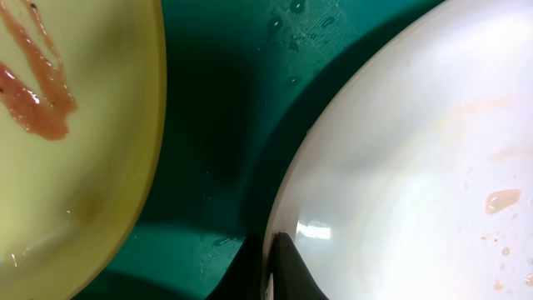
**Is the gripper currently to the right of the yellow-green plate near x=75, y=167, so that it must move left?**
yep

